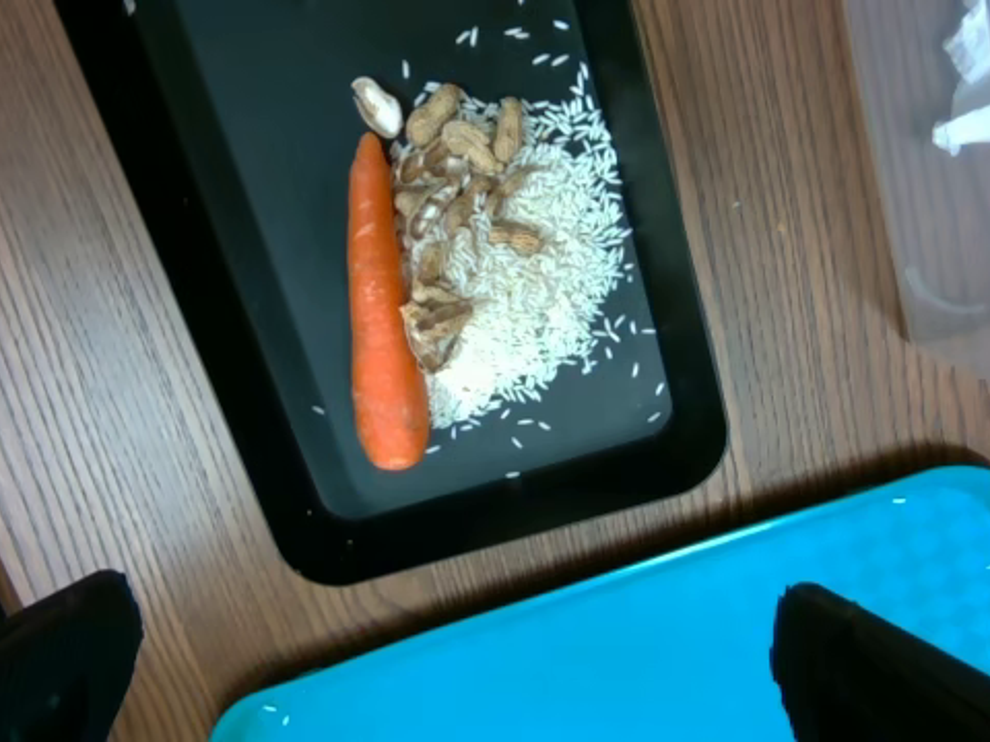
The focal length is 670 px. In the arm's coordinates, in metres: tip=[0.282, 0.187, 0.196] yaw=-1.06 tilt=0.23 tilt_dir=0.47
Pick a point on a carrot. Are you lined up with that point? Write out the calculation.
Carrot: at (388, 390)
Spot straight below the gripper: (453, 358)
Error right in the image ≈ -0.025 m
Error up in the image ≈ -0.012 m
Image right, in the arm's axes = (cos(yaw), sin(yaw)) = (cos(-1.06), sin(-1.06)) = (0.489, -0.872)
Image up, in the arm's axes = (-sin(yaw), cos(yaw)) = (0.872, 0.489)
Move = error right · image right + error up · image up = -0.025 · (0.489, -0.872) + (-0.012) · (0.872, 0.489) = (-0.023, 0.016) m
Target = tip + move = (0.282, 0.187) + (-0.023, 0.016) = (0.259, 0.203) m
Length of the move = √((-0.023)² + 0.016²) = 0.028 m
Lined up (within 0.02 m)? 0.028 ≥ 0.02, so no
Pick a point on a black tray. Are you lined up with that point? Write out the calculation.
Black tray: at (219, 75)
Spot straight below the gripper: (453, 358)
Error right in the image ≈ -0.094 m
Error up in the image ≈ 0.110 m
Image right, in the arm's axes = (cos(yaw), sin(yaw)) = (cos(-1.06), sin(-1.06)) = (0.489, -0.872)
Image up, in the arm's axes = (-sin(yaw), cos(yaw)) = (0.872, 0.489)
Move = error right · image right + error up · image up = -0.094 · (0.489, -0.872) + 0.110 · (0.872, 0.489) = (0.050, 0.136) m
Target = tip + move = (0.282, 0.187) + (0.050, 0.136) = (0.332, 0.323) m
Length of the move = √(0.050² + 0.136²) = 0.145 m
Lined up (within 0.02 m)? 0.145 ≥ 0.02, so no
